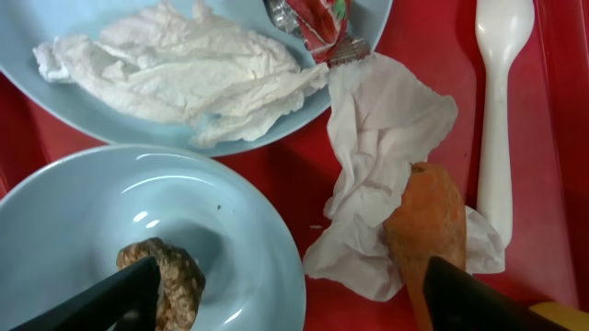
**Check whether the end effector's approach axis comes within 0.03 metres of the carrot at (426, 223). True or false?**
False.

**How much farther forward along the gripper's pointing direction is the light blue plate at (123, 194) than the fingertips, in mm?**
50

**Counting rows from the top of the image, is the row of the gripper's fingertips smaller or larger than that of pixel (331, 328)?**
Smaller.

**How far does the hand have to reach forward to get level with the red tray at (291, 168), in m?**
0.070

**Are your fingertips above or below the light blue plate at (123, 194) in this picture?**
Below.

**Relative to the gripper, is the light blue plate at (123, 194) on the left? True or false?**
True.

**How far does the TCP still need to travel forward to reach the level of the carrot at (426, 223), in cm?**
3.5

